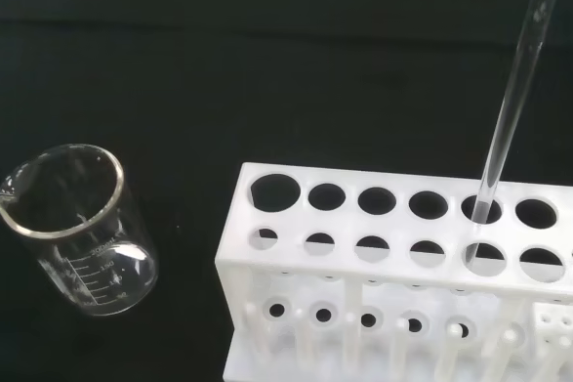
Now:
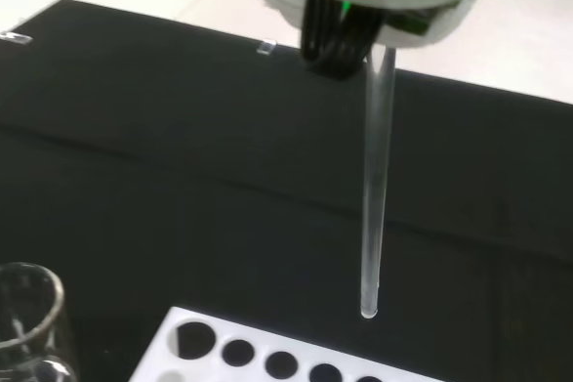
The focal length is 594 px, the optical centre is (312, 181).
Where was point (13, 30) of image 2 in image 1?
out of view
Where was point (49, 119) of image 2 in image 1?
[45, 7]
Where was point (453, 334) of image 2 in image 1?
[538, 148]
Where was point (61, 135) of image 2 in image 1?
[64, 21]
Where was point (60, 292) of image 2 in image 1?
[119, 170]
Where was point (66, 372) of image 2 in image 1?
[142, 254]
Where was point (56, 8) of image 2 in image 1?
out of view
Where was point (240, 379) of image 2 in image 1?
[336, 222]
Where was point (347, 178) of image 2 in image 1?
[385, 10]
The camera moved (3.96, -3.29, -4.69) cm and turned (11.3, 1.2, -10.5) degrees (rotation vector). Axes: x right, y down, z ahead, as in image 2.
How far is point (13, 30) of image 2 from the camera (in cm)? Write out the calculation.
Match in image 1: out of view, so can't triangulate
Depth: about 85.4 cm
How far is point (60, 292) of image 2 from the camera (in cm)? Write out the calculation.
Match in image 1: (119, 170)
Lens distortion: small
Without the rotation = (119, 170) rotated by (-11.3, -1.2, 10.5) degrees = (98, 251)
Shift in y = 251 - 292 = -41 px
Pixels from centre = 251 - 181 = 70 px
Depth = (focal length * move down - pixels from centre * move ahead) / shift = (594 * (-3.29) - 70 * (-4.69)) / (-41) = (-1954.26 - (-328.3)) / (-41) = -1625.96 / (-41) = 39.7 cm
